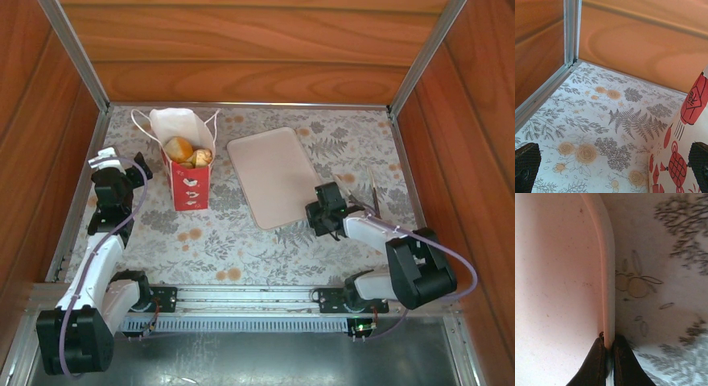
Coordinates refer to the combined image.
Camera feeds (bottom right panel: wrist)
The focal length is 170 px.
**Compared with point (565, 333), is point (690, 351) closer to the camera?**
Yes.

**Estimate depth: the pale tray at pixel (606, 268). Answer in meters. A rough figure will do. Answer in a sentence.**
In camera coordinates, the pale tray at pixel (606, 268) has a depth of 0.08 meters.

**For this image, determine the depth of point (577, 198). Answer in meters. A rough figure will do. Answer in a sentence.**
From the viewpoint of this photo, point (577, 198) is 0.07 meters away.

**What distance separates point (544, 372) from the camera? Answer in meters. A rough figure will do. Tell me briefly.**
Along the camera's viewing axis, point (544, 372) is 0.15 meters out.

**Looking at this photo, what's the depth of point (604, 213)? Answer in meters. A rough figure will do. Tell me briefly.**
In camera coordinates, point (604, 213) has a depth of 0.07 meters.

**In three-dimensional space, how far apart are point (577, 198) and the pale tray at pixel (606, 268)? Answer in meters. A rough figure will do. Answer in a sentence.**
In the real scene, point (577, 198) and the pale tray at pixel (606, 268) are separated by 0.03 meters, point to point.

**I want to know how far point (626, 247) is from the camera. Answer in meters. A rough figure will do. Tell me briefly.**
The z-distance from the camera to point (626, 247) is 0.07 meters.

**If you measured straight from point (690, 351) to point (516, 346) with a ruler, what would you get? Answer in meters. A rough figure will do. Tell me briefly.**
The distance from point (690, 351) to point (516, 346) is 0.15 meters.

